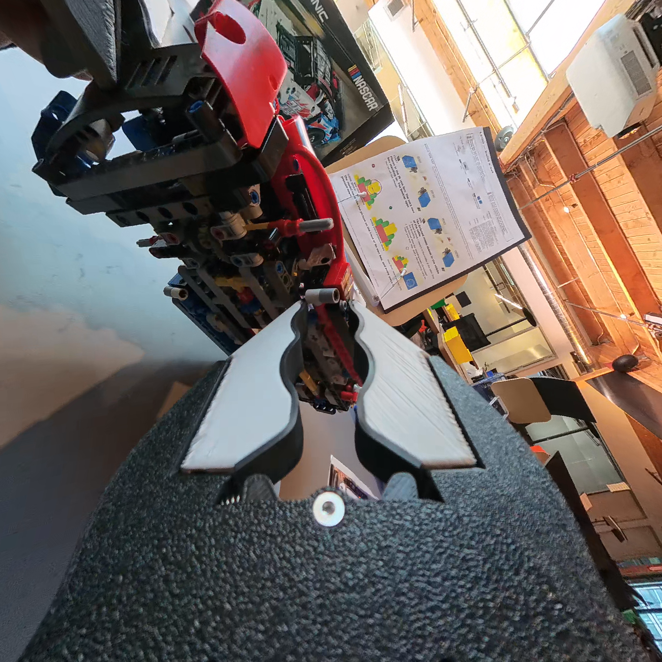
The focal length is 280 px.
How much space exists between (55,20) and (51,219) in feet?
0.466

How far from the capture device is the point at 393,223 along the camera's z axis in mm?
558

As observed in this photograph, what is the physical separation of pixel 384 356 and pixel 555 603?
2.58 inches

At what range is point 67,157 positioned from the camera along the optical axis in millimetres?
110

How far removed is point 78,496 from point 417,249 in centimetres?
58.4

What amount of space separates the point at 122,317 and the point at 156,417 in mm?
73

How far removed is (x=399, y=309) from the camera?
572 mm

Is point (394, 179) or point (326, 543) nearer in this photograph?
point (326, 543)

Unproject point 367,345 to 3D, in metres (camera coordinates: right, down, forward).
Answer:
(0.013, 0.006, 0.102)

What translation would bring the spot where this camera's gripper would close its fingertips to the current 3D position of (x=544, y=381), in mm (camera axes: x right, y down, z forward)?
(1230, 307, 1446)

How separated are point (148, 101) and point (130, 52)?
27mm

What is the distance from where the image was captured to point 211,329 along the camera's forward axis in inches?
7.46

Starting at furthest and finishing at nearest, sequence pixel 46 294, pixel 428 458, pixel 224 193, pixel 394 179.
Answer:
pixel 394 179 > pixel 46 294 > pixel 224 193 > pixel 428 458

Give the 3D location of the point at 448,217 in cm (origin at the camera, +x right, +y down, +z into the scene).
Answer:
(24.7, -23.8, 58.4)

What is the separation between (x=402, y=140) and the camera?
1.821 ft

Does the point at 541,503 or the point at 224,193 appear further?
the point at 224,193

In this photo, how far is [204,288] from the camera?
165 millimetres

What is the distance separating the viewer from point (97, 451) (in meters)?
0.147

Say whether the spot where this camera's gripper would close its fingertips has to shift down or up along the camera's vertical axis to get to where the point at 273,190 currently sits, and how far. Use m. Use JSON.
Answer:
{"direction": "up", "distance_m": 0.050}

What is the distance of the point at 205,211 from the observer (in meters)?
0.114

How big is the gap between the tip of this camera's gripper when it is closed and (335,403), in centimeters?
9.0

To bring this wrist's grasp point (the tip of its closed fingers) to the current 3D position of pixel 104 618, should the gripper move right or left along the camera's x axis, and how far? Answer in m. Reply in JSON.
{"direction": "left", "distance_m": 0.032}

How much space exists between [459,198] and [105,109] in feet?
2.131

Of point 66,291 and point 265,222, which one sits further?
point 66,291

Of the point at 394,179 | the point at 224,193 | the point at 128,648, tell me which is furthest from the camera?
the point at 394,179

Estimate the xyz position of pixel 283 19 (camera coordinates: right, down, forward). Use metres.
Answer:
(-0.095, -0.628, 0.559)

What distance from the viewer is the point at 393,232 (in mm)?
559
